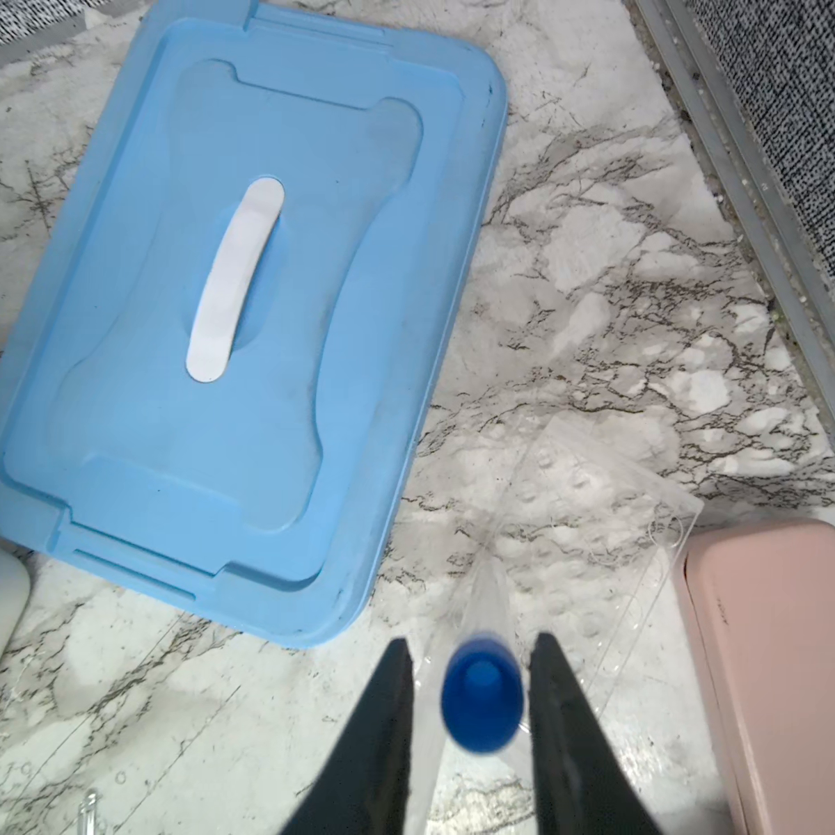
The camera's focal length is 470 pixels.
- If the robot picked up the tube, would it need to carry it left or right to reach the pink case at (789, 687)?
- Right.
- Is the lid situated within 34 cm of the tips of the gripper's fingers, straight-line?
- Yes.
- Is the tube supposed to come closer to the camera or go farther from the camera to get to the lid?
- Farther.
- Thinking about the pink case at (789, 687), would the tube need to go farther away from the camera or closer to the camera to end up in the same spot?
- Farther.
